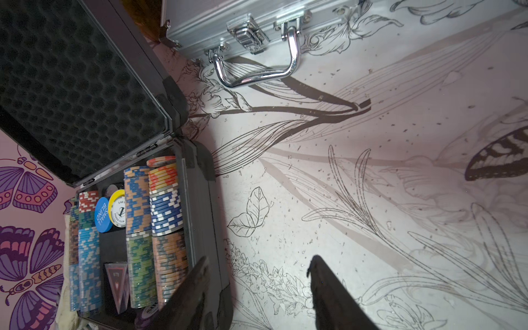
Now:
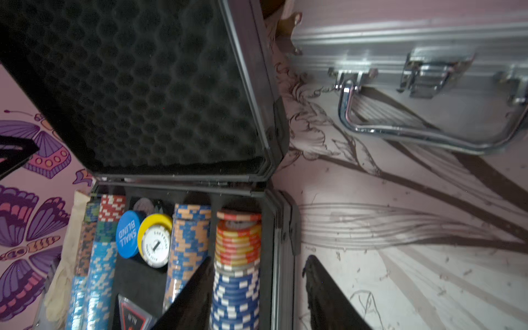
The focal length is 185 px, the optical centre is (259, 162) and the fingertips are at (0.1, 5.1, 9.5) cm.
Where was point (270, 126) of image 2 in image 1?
[161, 94]
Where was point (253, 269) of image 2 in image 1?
[172, 189]
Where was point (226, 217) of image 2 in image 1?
[149, 162]
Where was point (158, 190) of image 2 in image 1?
[117, 174]
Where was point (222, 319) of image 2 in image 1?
[155, 223]
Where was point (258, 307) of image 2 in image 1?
[181, 213]
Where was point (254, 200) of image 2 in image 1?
[170, 149]
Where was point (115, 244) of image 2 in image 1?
[95, 227]
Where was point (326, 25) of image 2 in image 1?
[182, 22]
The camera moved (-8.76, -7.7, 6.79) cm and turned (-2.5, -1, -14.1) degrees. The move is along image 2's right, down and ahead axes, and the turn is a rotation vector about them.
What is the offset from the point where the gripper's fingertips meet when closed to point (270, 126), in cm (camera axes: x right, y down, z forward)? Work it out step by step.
Match in image 1: (161, 94)
Lens distortion: small
Without the rotation = (161, 94) rotated by (2.5, 1, 14.1) degrees = (184, 63)
Disparity in x = 184 − 270 = -86 px
Pixels from centre = 184 − 259 = -75 px
Depth = (focal length × move right − pixels from centre × move ahead) ÷ disparity = (185 × (-8.76) − (-75) × 6.79) ÷ (-86) = (-1620.6 − (-509.25)) ÷ (-86) = -1111.35 ÷ (-86) = 12.9 cm
Right of the camera ≈ 0.8 cm
Down from the camera ≈ -2.3 cm
From the fingertips = (right, down, depth) − fingertips = (0.8, -2.3, 12.9) − (0.1, 5.1, 9.5) = (0.7, -7.4, 3.4) cm
If I closed now, would that point be between the fingertips? no
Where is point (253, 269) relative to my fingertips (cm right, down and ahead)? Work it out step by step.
Match in image 1: (172, 189)
Lens distortion: small
Without the rotation = (172, 189) rotated by (2.5, 1, 14.1) degrees = (173, 159)
Disparity in y = 159 − 269 = -110 px
Pixels from centre = 159 − 162 = -3 px
Depth = (focal length × move down − pixels from centre × move ahead) ÷ disparity = (185 × (-7.7) − (-3) × 6.79) ÷ (-110) = (-1424.5 − (-20.37)) ÷ (-110) = -1404.13 ÷ (-110) = 12.8 cm
Right of the camera ≈ -0.4 cm
Down from the camera ≈ 6.9 cm
From the fingertips = (right, down, depth) − fingertips = (-0.4, 6.9, 12.8) − (0.1, 5.1, 9.5) = (-0.5, 1.8, 3.3) cm
If I closed now, would that point be between the fingertips? no
